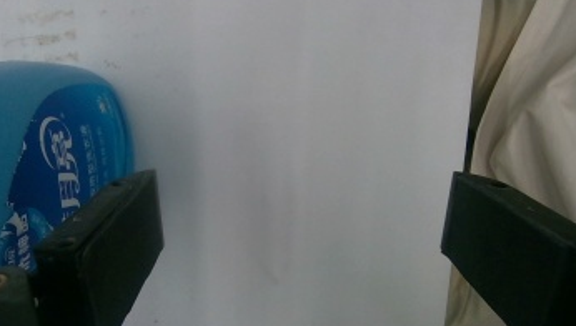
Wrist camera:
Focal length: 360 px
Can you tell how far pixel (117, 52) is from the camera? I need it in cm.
Approx. 16.8 centimeters.
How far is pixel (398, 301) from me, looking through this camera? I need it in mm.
Approx. 209 millimeters.
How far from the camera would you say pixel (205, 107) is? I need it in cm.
Approx. 17.8 centimeters.
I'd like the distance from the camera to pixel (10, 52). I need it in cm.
Approx. 16.0 centimeters.
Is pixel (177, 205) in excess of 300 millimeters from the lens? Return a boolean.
False
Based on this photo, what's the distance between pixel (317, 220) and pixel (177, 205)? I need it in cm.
Approx. 7.5 centimeters.
